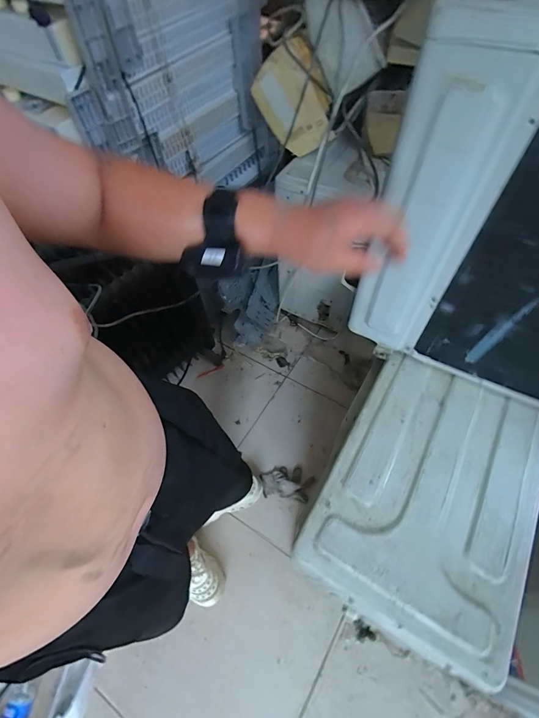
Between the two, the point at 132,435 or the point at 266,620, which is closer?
the point at 132,435

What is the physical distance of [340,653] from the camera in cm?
99.7

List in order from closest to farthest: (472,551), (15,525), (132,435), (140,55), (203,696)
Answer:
(15,525)
(132,435)
(472,551)
(140,55)
(203,696)

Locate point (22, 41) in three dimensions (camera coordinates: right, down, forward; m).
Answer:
(-0.508, -0.653, 0.703)

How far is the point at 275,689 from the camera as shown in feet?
3.126

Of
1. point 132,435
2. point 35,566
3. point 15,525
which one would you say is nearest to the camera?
point 15,525

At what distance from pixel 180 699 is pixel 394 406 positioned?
1038mm

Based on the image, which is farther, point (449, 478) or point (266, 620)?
point (266, 620)

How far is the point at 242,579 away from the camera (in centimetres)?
110.1

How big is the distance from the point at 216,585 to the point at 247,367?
0.816 metres

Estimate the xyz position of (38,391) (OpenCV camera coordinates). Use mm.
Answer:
(-136, 19, 200)

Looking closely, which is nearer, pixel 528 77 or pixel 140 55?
pixel 528 77

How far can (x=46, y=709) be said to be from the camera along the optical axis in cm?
92.7

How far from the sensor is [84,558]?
0.270 metres

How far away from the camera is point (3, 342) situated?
18.1 centimetres

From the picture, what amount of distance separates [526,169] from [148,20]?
0.898 metres

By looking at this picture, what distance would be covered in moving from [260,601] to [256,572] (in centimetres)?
7.7

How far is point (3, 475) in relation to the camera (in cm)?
18.9

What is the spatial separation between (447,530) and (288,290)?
3.759 feet

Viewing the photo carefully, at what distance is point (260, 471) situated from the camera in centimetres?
127.6

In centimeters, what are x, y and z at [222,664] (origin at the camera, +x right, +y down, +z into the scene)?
(-13.8, 89.3, 99.8)

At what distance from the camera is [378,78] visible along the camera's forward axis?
1.030 metres

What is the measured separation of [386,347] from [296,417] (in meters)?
0.711
